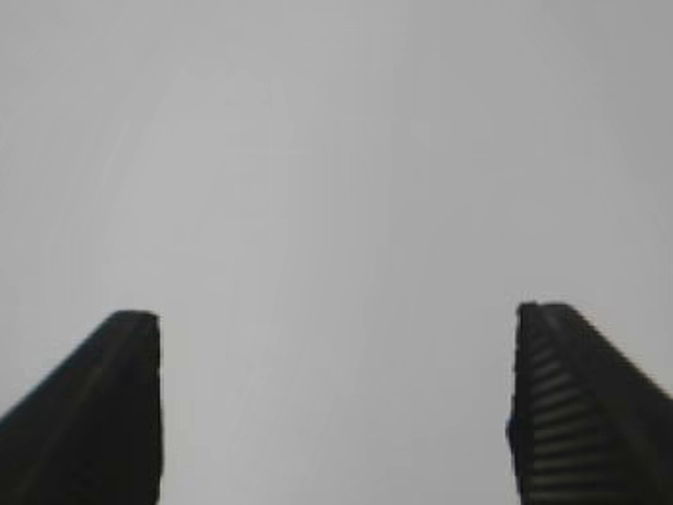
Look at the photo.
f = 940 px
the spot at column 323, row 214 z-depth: 40.5 centimetres.
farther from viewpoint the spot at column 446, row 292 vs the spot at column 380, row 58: The spot at column 380, row 58.
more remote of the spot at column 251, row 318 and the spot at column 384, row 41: The spot at column 384, row 41.
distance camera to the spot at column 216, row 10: 46.9 centimetres.
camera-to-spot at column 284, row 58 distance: 45.3 centimetres.
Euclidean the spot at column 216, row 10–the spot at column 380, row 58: 8.7 centimetres.
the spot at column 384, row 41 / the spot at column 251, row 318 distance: 16.8 centimetres.
